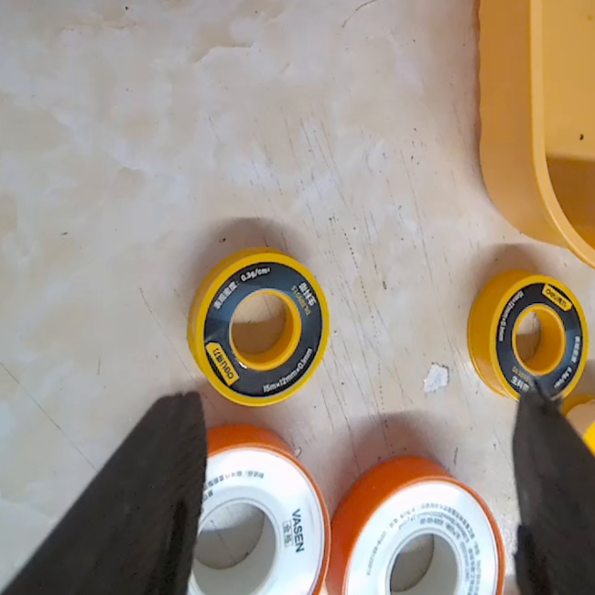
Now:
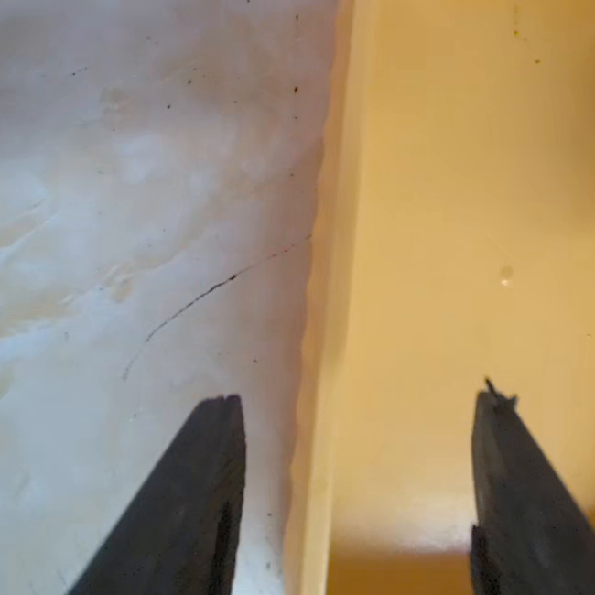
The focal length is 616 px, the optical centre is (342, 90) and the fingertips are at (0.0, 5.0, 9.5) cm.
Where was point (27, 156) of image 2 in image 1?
out of view
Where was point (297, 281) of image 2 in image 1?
[447, 3]
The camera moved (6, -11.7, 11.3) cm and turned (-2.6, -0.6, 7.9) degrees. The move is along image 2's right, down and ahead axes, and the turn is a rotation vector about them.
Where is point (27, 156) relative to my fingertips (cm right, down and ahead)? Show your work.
In image 1: out of view, so can't triangulate
Depth by eye ≈ 17.4 cm
Right of the camera = (x - centre x) · depth / focal length = (27 - 342) · 17.4 / 616 = -8.9 cm
Down from the camera = (y - centre y) · depth / focal length = (156 - 90) · 17.4 / 616 = 1.9 cm
From the fingertips = (right, down, depth) - fingertips = (-8.9, 1.9, 17.4) - (0.0, 5.0, 9.5) = (-8.9, -3.1, 7.9) cm
Between the fingers? no
